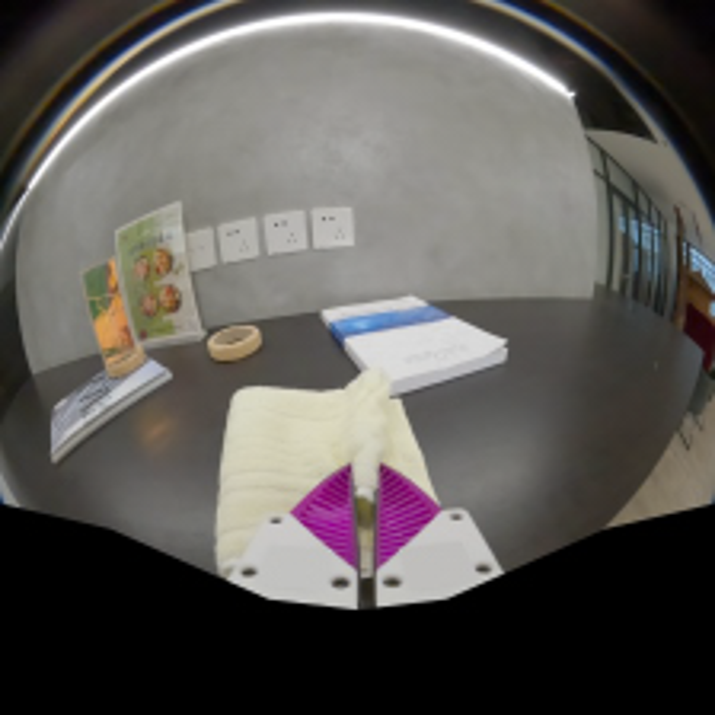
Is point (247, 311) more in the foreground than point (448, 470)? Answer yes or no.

No.

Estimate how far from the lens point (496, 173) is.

Depth: 538mm.

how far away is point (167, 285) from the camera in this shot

Roughly 484mm.

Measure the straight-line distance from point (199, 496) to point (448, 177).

About 737mm.

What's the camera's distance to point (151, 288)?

Close to 480mm.

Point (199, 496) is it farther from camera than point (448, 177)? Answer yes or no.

No.

